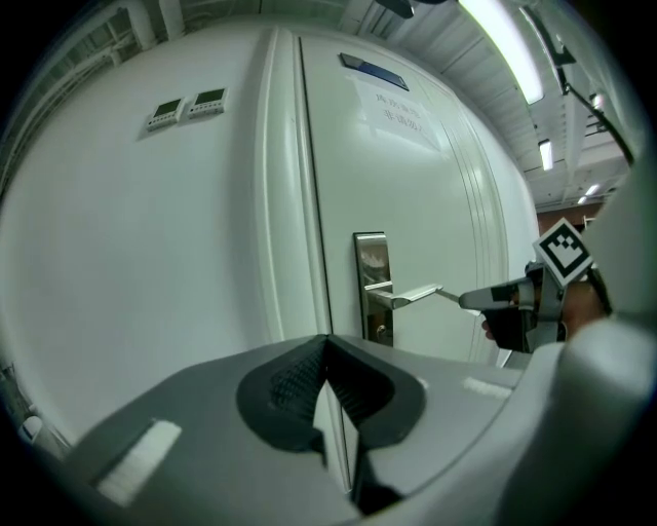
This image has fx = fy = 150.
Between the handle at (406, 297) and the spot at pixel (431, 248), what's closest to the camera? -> the handle at (406, 297)
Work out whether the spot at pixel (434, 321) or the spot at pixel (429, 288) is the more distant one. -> the spot at pixel (434, 321)
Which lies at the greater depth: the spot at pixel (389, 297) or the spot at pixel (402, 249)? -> the spot at pixel (402, 249)
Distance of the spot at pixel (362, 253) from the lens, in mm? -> 275 mm
